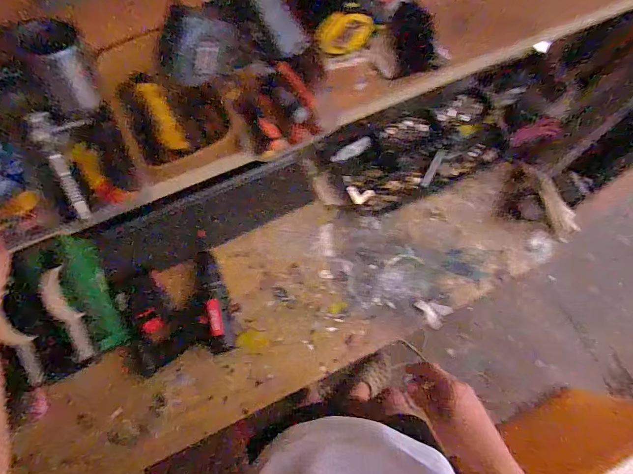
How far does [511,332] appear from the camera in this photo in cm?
150.3

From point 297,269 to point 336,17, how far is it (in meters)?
0.47

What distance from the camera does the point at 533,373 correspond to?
4.662 feet

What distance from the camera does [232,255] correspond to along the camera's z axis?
0.70 metres

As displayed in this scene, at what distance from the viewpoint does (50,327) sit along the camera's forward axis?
0.57 m

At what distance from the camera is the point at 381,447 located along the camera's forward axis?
0.51 metres

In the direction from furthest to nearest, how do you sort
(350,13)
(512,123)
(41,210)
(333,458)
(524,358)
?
(524,358)
(512,123)
(41,210)
(333,458)
(350,13)

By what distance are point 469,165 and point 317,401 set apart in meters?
0.54

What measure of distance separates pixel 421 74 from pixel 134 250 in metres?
0.60

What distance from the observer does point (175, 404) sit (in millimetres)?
649

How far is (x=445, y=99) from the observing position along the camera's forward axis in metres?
0.74

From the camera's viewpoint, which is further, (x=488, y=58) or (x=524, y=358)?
(x=524, y=358)

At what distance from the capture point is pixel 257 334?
680 mm

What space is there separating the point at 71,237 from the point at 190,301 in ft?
0.70

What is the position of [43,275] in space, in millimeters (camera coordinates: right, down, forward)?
(-412, 58, 560)

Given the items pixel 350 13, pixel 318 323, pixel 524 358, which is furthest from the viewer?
pixel 524 358

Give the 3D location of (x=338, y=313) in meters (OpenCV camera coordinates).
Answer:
(0.041, 0.145, 0.702)

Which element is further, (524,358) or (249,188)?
(524,358)

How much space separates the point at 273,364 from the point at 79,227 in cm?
39.5

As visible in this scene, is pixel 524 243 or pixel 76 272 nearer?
pixel 76 272

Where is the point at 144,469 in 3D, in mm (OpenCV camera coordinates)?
(-287, 390, 619)

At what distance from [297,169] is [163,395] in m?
0.48

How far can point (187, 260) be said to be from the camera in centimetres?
67.8
